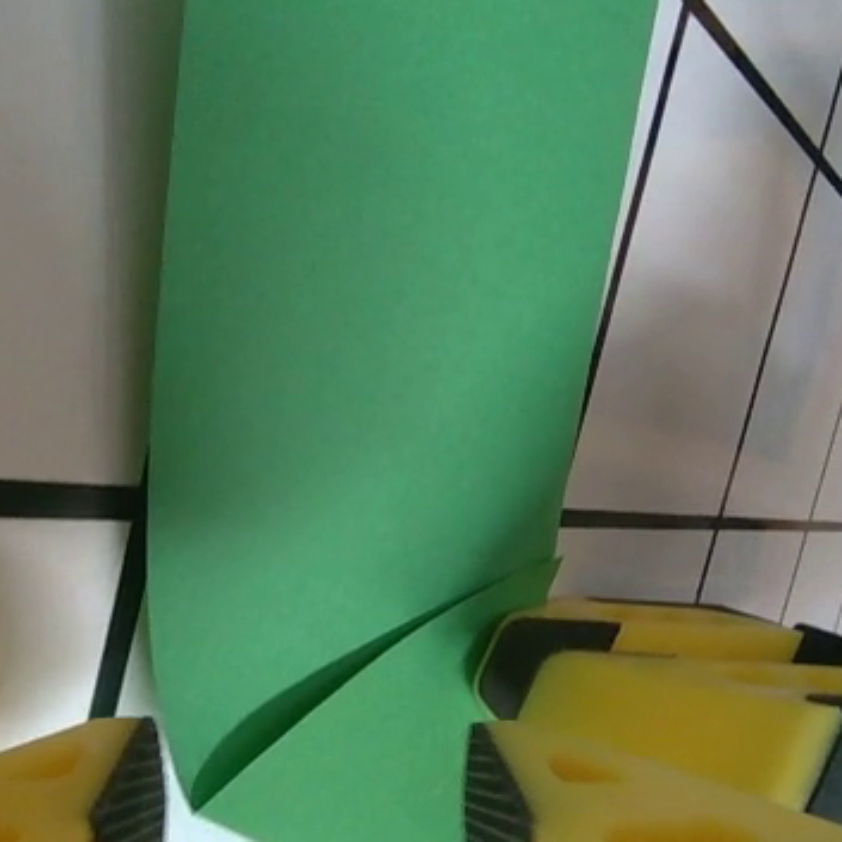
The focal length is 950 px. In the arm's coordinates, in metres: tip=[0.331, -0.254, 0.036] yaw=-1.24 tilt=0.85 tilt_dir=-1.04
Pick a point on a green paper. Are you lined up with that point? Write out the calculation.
Green paper: at (418, 41)
Where the gripper would land if lowered vertically: (154, 668)
Error right in the picture ≈ 0.043 m
Error up in the picture ≈ 0.070 m
Picture right, in the arm's axes = (cos(yaw), sin(yaw)) = (cos(-1.24), sin(-1.24)) = (0.325, -0.946)
Picture up, in the arm's axes = (-sin(yaw), cos(yaw)) = (0.946, 0.325)
Move = error right × picture right + error up × picture up = 0.043 × (0.325, -0.946) + 0.070 × (0.946, 0.325) = (0.080, -0.018) m
Goal = tip + move = (0.331, -0.254) + (0.080, -0.018) = (0.411, -0.272) m
Length of the move = √(0.080² + (-0.018)²) = 0.082 m
Lined up (within 0.02 m)? 0.082 ≥ 0.02, so no
